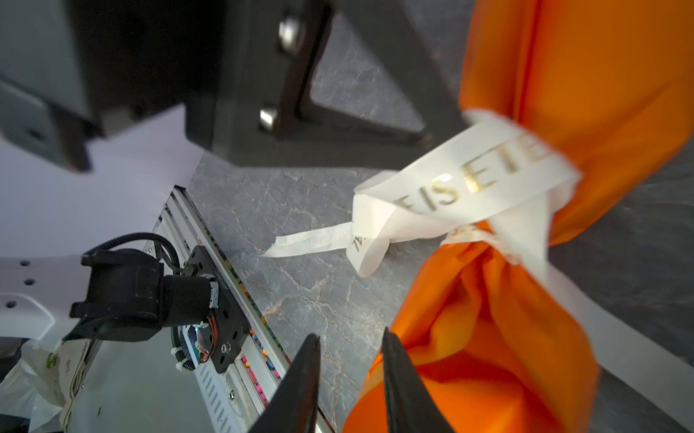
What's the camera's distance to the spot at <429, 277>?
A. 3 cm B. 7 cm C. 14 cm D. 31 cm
C
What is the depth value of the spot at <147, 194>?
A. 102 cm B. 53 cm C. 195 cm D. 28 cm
B
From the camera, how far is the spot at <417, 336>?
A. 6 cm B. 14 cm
B
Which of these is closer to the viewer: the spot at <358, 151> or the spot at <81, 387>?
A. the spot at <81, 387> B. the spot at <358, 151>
B
